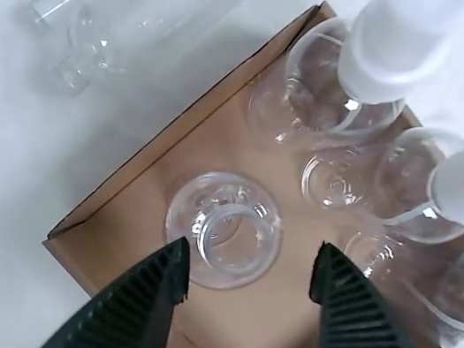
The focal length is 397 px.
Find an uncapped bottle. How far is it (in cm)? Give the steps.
Position in the image: (225, 232)
Edges: (195, 177), (256, 279)
Size in pixels = sqrt((256 - 195)^2 + (279 - 177)^2) = 119 px
Physical size ≈ 6.8 cm
Distance = focal length * physical size / size in pixels = 397 * 6.8 / 119 = 22.7 cm
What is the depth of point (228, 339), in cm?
22.9
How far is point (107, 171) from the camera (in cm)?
21.5
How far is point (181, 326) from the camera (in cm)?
22.6
